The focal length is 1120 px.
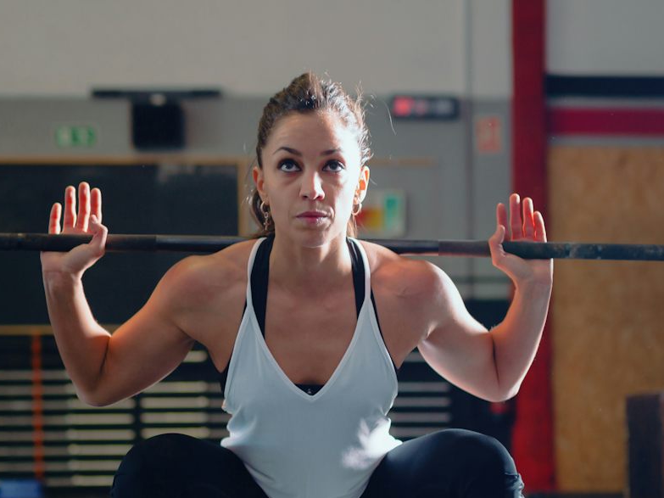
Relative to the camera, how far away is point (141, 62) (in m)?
5.29

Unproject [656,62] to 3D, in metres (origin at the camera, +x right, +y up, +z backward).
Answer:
(1.53, 0.87, -5.52)

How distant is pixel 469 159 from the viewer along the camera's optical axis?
17.7 ft

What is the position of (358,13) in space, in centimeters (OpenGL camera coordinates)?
(12, 110, -541)

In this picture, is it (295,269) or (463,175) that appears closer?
(295,269)

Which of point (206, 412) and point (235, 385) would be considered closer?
point (235, 385)

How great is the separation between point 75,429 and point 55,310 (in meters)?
3.66

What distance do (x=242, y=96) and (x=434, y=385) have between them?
1.62 meters

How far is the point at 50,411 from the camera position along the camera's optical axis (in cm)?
508

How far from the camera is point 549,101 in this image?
546 centimetres

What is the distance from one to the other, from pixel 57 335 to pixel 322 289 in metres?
0.40

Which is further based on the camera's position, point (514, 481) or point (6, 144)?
point (6, 144)

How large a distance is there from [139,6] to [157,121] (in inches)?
22.0

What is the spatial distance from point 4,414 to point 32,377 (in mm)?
211

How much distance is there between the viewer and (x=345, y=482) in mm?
1607

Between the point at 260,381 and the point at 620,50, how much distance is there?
4.30 meters

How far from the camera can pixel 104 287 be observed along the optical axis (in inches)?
198

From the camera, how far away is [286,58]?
17.6 feet

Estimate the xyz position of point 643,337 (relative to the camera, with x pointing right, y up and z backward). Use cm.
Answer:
(148, -42, -541)

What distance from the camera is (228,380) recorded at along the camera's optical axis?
66.3 inches

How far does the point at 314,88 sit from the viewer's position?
1.69 meters
